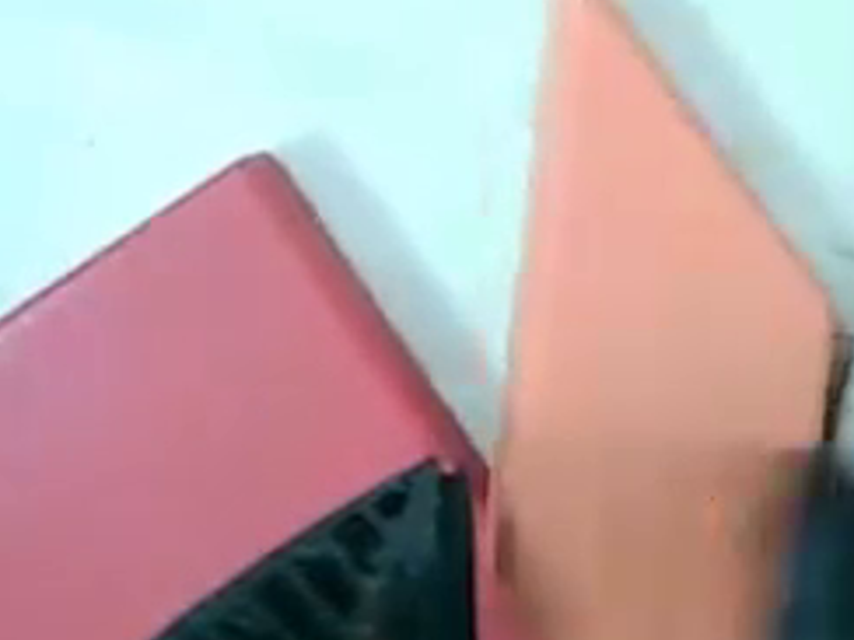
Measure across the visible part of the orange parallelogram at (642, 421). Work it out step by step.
Physical size ≈ 2.8 cm
Endpoints: (504, 414), (825, 432)
Size in the image = sqrt((825 - 504)^2 + (432 - 414)^2) = 322 px
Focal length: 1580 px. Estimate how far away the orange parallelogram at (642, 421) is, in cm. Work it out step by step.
Depth = focal length * physical size / size in the image = 1580 * 2.8 / 322 = 13.7 cm
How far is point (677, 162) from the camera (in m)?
0.135
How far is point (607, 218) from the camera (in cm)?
13.5
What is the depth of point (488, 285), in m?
0.141
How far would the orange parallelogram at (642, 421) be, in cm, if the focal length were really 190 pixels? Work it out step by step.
Depth = focal length * physical size / size in the image = 190 * 2.8 / 322 = 1.7 cm
